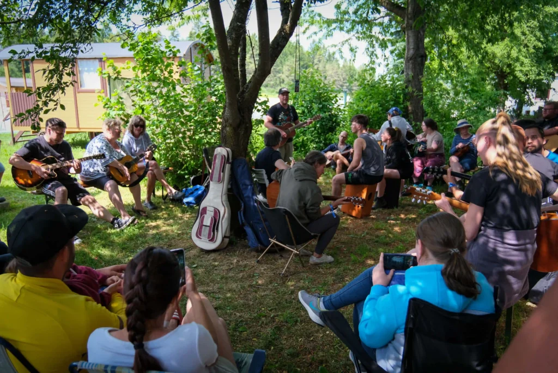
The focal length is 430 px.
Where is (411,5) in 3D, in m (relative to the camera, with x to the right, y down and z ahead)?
(2.99, -4.07, 9.77)

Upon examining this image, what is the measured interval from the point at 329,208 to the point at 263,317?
156cm

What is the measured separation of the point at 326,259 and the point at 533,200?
250cm

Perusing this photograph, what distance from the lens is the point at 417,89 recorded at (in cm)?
1039

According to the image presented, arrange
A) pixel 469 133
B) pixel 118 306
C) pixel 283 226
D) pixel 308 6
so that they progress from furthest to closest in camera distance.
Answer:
pixel 469 133 → pixel 308 6 → pixel 283 226 → pixel 118 306

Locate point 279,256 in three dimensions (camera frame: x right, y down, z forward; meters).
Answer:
(0.01, 0.82, 5.05)

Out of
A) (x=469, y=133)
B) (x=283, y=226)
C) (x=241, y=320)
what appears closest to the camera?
(x=241, y=320)

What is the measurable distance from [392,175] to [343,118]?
13.7 feet

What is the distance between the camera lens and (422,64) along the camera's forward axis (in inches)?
413

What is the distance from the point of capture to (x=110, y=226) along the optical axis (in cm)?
612

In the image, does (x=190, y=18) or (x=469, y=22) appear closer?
(x=469, y=22)

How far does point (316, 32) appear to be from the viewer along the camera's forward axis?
16.9 meters

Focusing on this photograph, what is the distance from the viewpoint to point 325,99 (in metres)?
10.9

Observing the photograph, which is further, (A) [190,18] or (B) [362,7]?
(B) [362,7]

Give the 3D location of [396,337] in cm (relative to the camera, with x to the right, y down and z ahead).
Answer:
(57, 74, 212)

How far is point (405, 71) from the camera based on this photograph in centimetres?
1066

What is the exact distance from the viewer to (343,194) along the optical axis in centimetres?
819

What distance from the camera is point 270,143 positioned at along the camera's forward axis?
6.03 meters

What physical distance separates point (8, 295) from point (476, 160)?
7290 millimetres

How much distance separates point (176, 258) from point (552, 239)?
2730mm

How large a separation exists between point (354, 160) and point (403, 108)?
4392 millimetres

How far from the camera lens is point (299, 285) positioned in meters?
4.33

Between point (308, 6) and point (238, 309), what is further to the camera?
point (308, 6)
